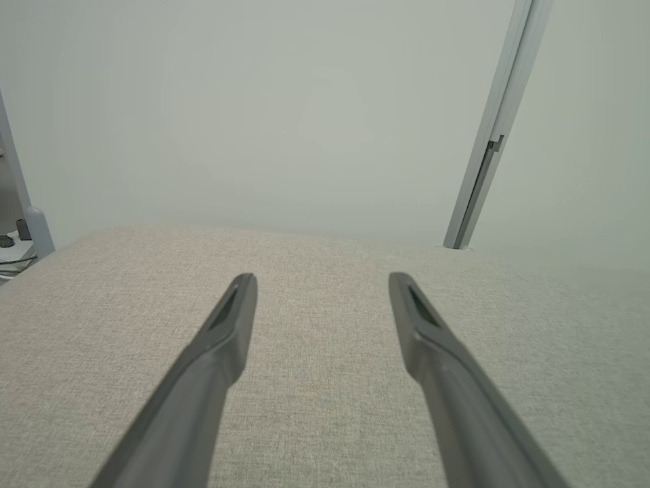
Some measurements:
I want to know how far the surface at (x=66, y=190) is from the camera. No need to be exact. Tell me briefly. The range from the camera to the surface at (x=66, y=190) is 28 in.
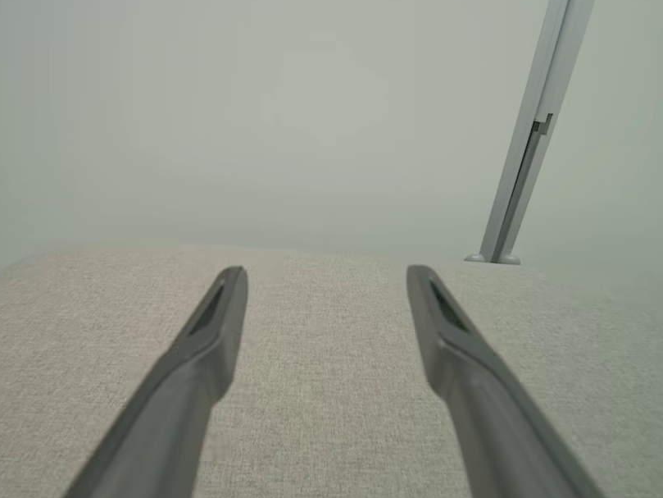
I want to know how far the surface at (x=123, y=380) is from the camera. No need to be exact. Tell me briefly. The range from the camera to the surface at (x=123, y=380) is 10 in.
